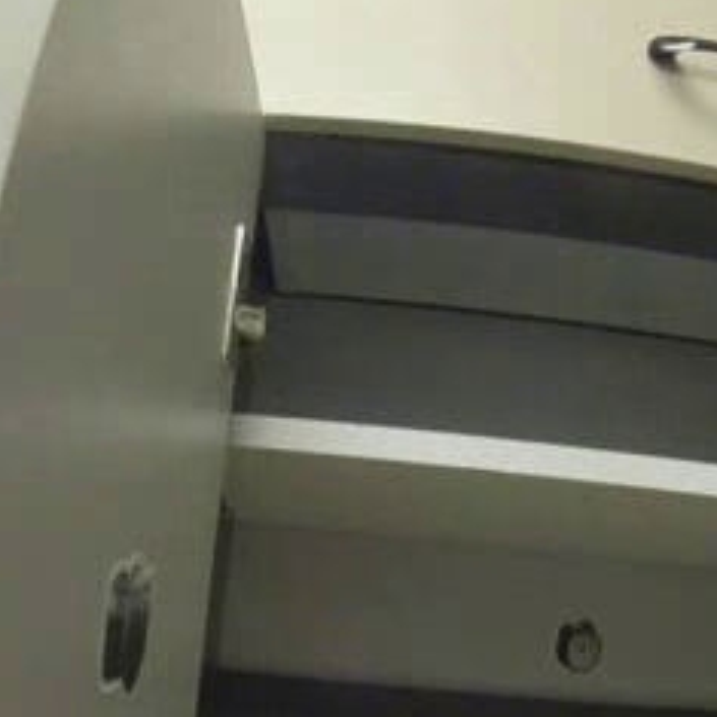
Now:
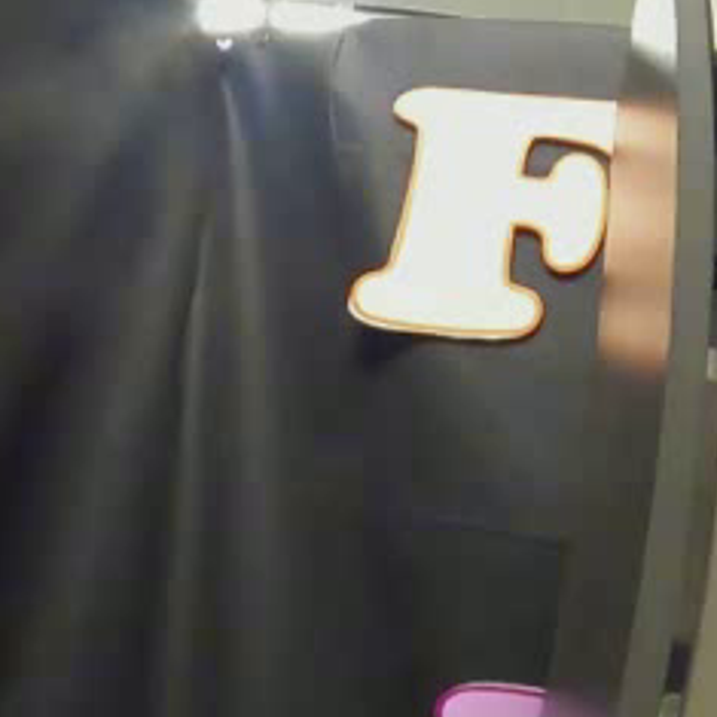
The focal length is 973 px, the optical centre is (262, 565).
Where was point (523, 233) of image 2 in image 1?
hidden
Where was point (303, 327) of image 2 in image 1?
hidden
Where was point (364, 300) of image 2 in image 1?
hidden
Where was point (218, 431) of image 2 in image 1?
out of view
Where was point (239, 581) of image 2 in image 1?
out of view
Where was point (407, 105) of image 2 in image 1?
hidden
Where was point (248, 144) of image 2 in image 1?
out of view
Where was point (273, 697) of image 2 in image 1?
out of view
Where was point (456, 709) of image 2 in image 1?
out of view
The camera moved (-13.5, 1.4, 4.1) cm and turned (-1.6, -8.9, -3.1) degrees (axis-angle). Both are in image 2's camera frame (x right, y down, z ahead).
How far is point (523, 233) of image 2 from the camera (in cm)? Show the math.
In image 1: hidden, so can't triangulate
Depth by eye ≈ 77.4 cm
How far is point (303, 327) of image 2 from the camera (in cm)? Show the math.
In image 1: hidden, so can't triangulate
Depth by eye ≈ 87.0 cm
